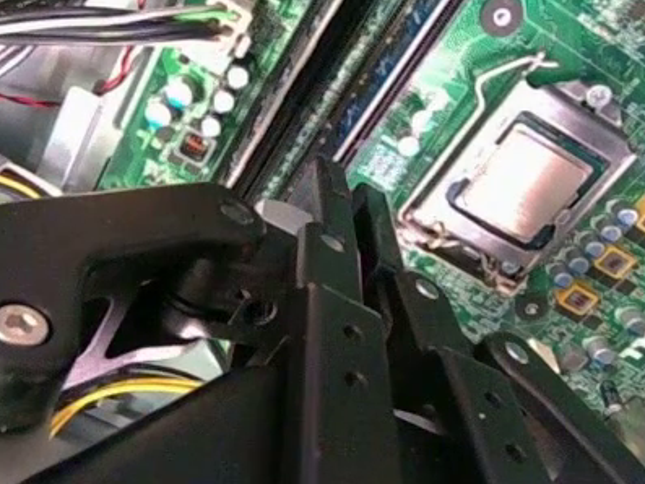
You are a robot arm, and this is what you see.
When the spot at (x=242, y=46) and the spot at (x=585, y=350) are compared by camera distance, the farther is the spot at (x=585, y=350).
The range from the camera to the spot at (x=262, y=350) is 111 mm.
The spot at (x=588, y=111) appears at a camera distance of 195 mm.
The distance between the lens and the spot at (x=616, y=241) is 221 mm.
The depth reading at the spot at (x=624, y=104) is 198 mm.
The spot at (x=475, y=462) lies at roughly 84 mm from the camera.
